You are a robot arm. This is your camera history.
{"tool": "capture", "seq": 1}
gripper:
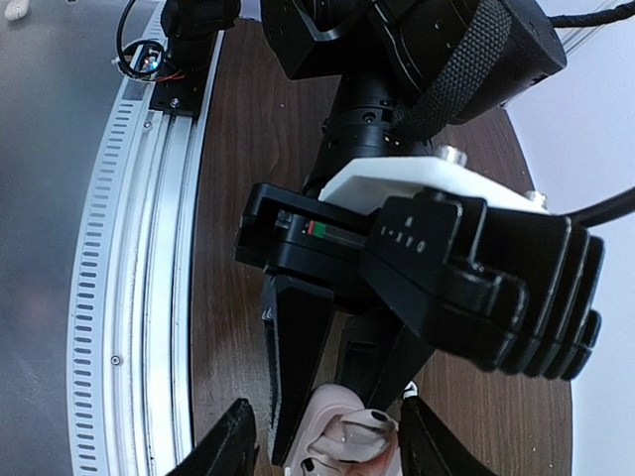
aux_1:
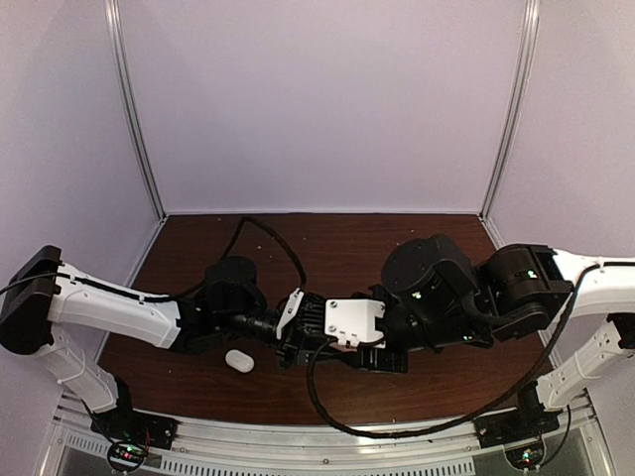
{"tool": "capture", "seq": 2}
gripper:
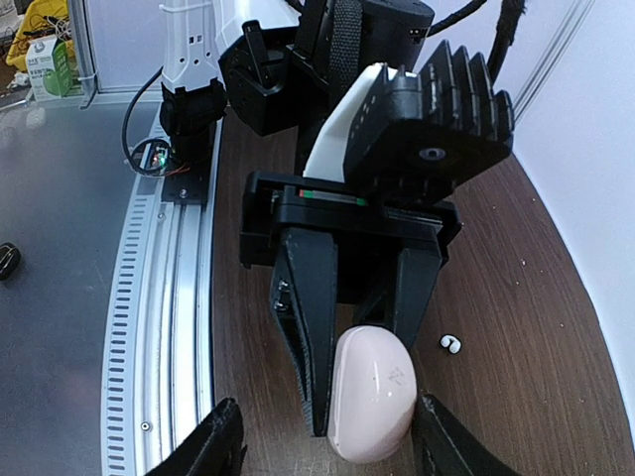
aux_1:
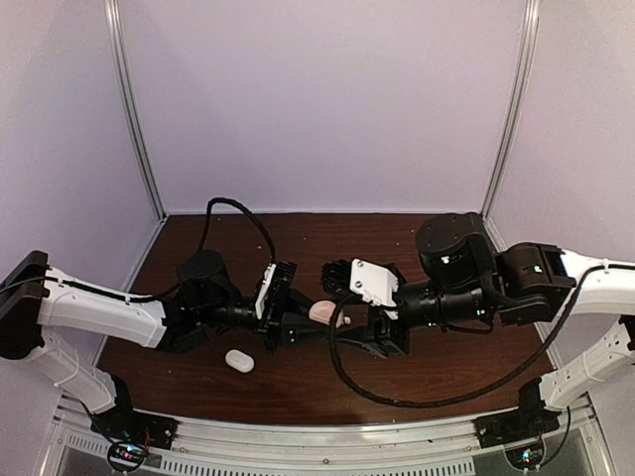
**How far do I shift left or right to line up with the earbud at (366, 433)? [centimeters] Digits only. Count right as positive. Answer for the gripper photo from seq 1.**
1.3

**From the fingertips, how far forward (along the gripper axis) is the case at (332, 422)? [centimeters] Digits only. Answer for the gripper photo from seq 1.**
0.6

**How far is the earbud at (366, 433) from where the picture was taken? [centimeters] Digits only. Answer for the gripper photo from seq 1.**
9.7

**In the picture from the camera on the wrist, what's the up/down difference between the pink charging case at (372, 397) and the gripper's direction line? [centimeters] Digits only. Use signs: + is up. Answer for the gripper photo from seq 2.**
0.2

